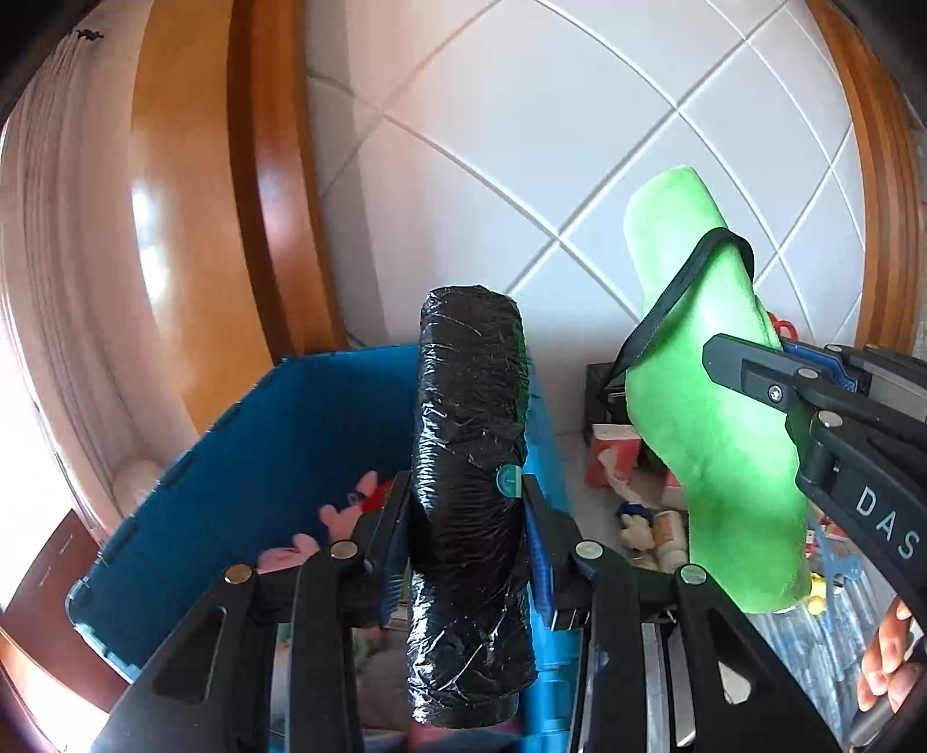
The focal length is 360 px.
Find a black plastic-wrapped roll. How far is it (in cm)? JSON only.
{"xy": [471, 654], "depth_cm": 8.0}
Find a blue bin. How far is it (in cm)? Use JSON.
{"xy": [288, 450], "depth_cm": 51.3}
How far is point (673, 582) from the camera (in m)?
0.064
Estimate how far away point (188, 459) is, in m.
0.316
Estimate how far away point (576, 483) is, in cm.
63.6
